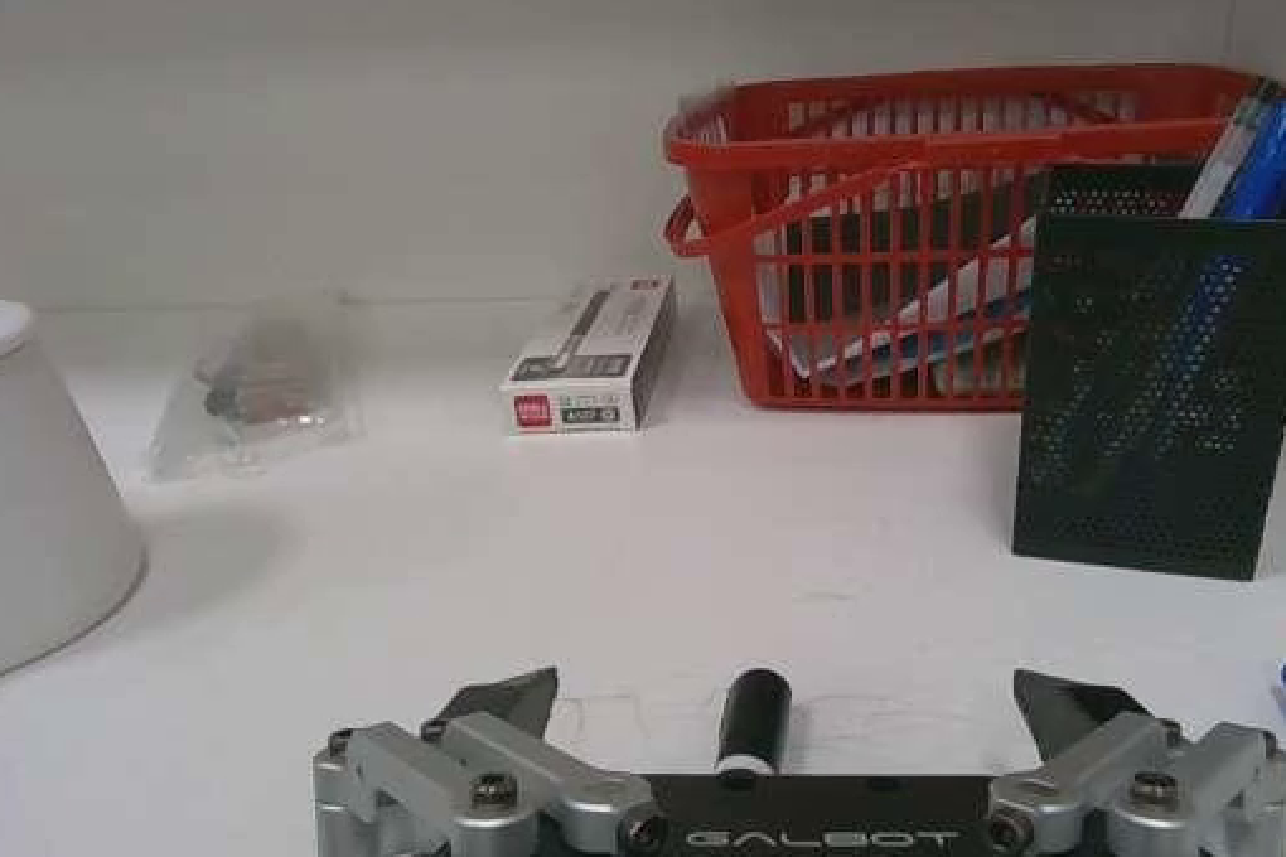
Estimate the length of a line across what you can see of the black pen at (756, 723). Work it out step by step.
Actual size ≈ 1.6 cm
Endpoints: (723, 718), (788, 729)
Size in pixels = √((788 − 723)² + (729 − 718)²) = 66 px
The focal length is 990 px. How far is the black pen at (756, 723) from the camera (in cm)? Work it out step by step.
Depth = focal length × actual size ÷ size in pixels = 990 × 1.6 ÷ 66 = 24.0 cm
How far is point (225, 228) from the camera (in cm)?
59.5
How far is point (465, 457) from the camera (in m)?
0.407
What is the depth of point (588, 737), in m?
0.257
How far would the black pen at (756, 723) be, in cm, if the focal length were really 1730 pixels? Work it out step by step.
Depth = focal length × actual size ÷ size in pixels = 1730 × 1.6 ÷ 66 = 41.9 cm
